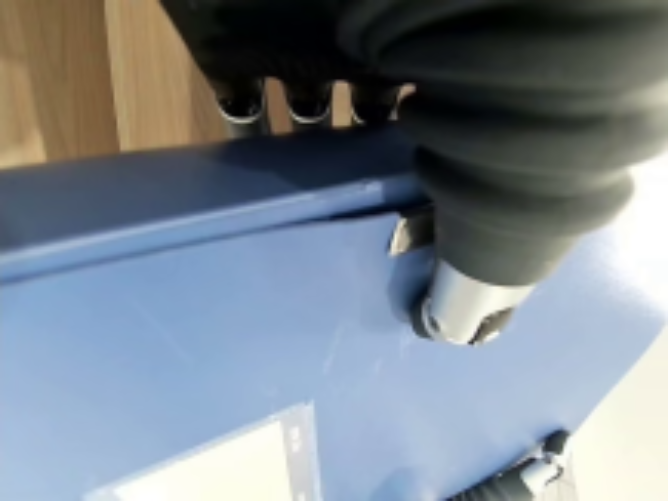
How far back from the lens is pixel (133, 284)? approx. 68mm
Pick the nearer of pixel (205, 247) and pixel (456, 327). pixel (205, 247)
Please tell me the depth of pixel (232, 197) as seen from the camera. approx. 69mm
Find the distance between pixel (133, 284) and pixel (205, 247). approx. 16mm
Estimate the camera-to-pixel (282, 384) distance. approx. 99mm
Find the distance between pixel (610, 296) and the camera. approx. 140mm
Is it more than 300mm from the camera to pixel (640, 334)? no
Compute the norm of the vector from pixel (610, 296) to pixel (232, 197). approx. 157mm
